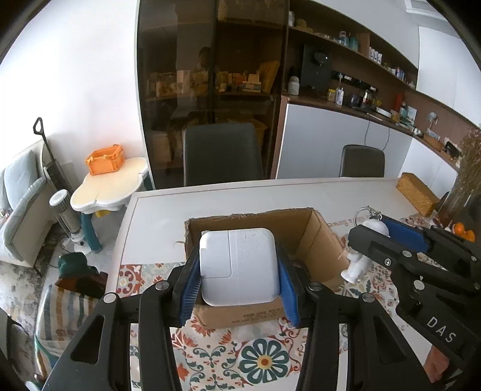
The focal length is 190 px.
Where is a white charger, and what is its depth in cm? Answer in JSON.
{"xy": [239, 273], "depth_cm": 9.2}
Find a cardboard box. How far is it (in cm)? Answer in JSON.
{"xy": [309, 242], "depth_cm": 34.9}
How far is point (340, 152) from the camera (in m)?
1.151
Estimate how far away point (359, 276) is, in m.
0.111
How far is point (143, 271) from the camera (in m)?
0.365
